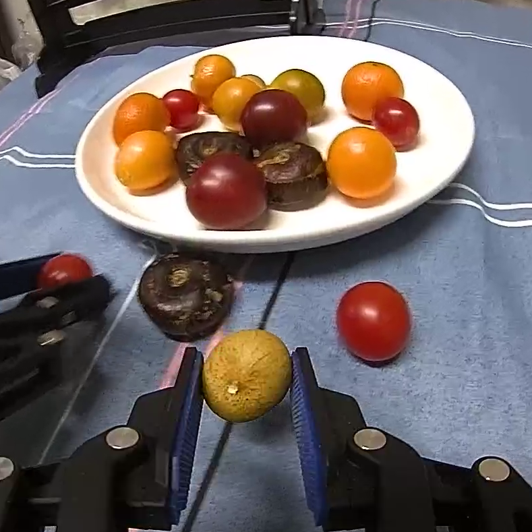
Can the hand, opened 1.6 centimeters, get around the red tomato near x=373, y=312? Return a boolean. false
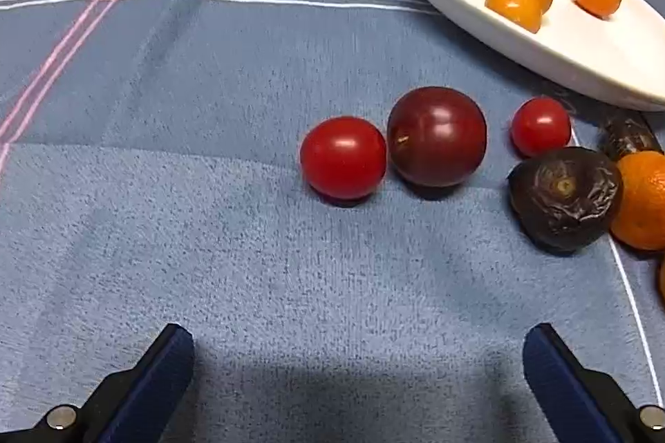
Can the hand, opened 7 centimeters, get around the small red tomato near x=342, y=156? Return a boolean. true
